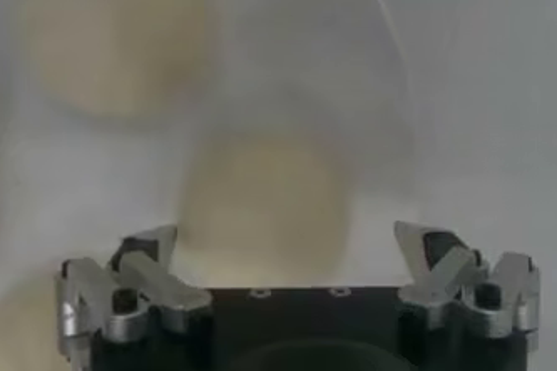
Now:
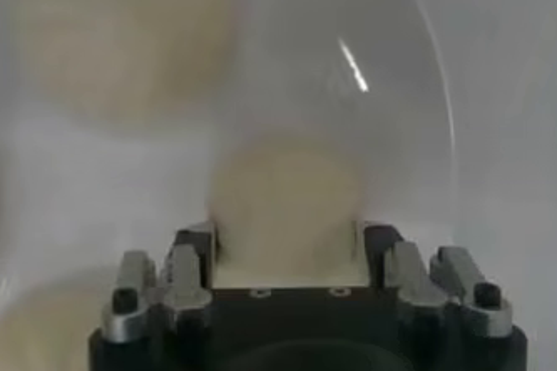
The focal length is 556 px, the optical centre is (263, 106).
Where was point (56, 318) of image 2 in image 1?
[47, 302]
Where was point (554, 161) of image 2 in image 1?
[511, 155]
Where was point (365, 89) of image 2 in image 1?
[335, 87]
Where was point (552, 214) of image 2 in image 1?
[511, 205]
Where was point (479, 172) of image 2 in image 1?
[442, 166]
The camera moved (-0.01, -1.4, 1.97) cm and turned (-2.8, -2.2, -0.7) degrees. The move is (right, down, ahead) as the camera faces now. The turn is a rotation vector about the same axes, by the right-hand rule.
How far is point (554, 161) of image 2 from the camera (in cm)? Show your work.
Same point in image 1: (511, 155)
Lens distortion: small
With the camera's turn undone = (511, 155) rotated by (2.8, 2.2, 0.7) degrees = (536, 132)
Disparity in y = 132 − 161 = -29 px
Pixels from centre = 132 − 106 = 26 px
Depth = (focal length × move down − pixels from centre × move ahead) ÷ disparity = (556 × (-1.4) − 26 × 1.97) ÷ (-29) = (-778.4 − 51.22) ÷ (-29) = -829.62 ÷ (-29) = 28.6 cm
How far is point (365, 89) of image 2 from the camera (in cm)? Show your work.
Same point in image 1: (335, 87)
Lens distortion: small
With the camera's turn undone = (335, 87) rotated by (2.8, 2.2, 0.7) degrees = (357, 61)
Disparity in y = 61 − 89 = -28 px
Pixels from centre = 61 − 106 = -45 px
Depth = (focal length × move down − pixels from centre × move ahead) ÷ disparity = (556 × (-1.4) − (-45) × 1.97) ÷ (-28) = (-778.4 − (-88.65)) ÷ (-28) = -689.75 ÷ (-28) = 24.6 cm
